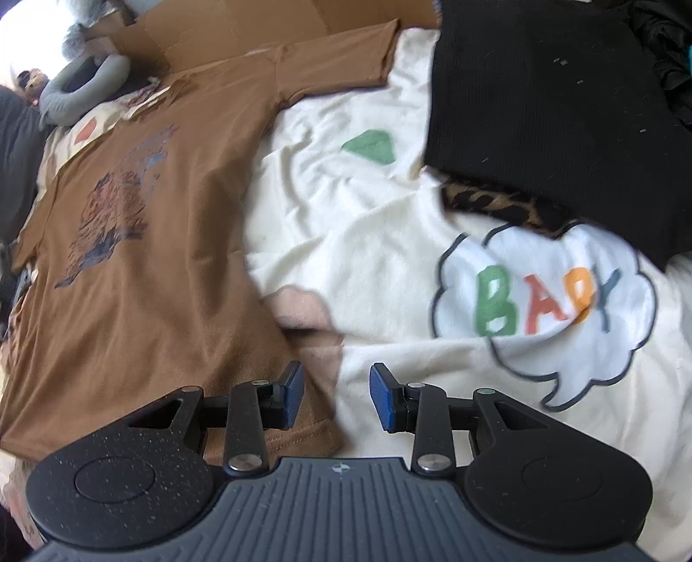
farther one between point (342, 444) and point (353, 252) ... point (353, 252)
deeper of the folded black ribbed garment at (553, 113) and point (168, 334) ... point (168, 334)
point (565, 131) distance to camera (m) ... 0.165
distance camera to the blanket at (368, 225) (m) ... 0.224
